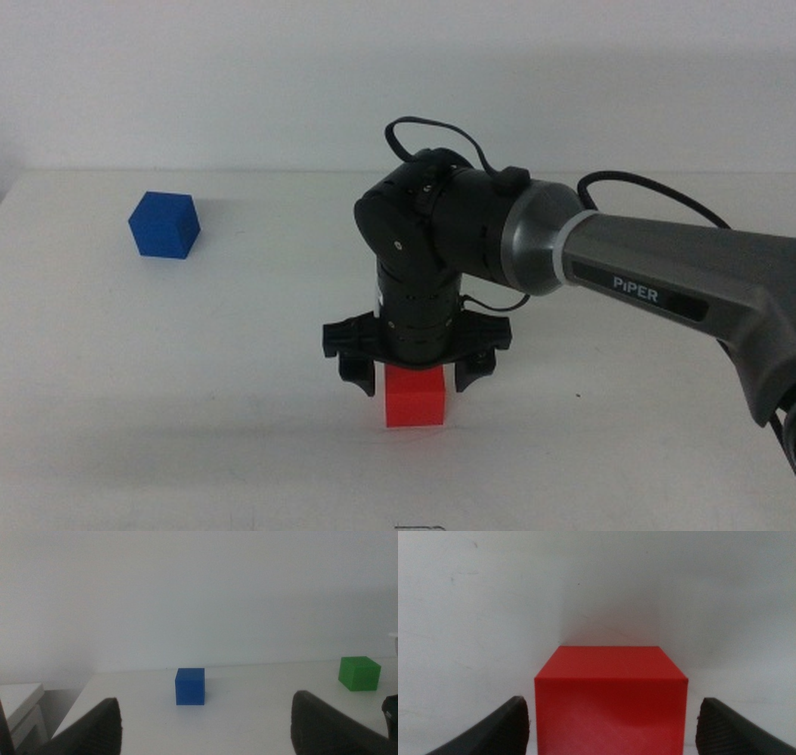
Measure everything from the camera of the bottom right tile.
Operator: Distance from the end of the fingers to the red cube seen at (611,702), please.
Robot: around 2.5 centimetres
